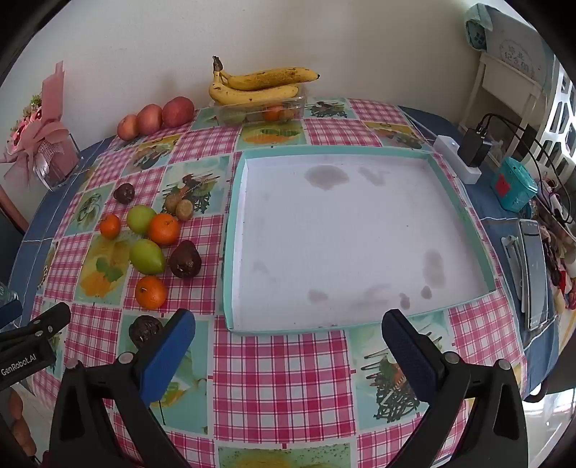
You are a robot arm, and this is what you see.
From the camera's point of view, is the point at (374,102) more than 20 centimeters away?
Yes.
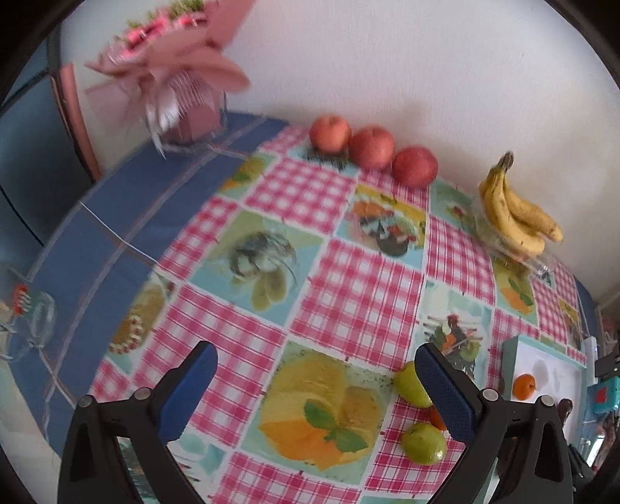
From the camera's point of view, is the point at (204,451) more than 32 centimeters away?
No.
